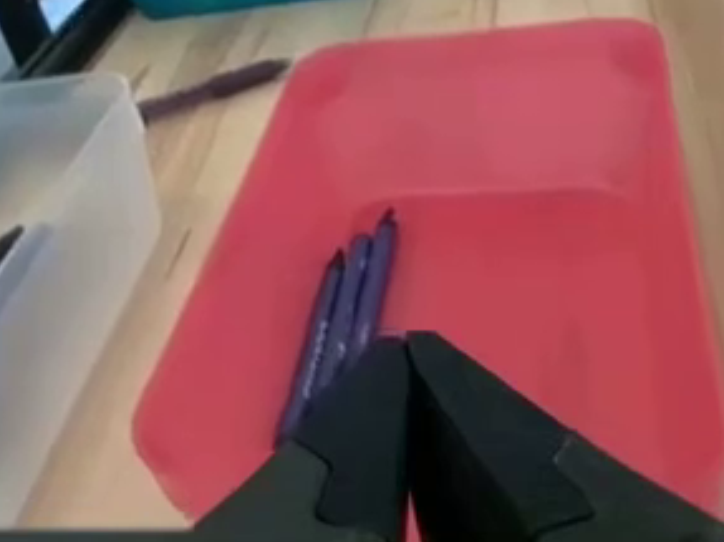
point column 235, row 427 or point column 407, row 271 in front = point column 235, row 427
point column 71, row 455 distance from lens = 270 mm
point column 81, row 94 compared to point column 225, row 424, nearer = point column 225, row 424
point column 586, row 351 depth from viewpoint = 263 mm
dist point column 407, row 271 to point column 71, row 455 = 133 mm
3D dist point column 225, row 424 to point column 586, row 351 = 116 mm
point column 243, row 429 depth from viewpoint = 235 mm
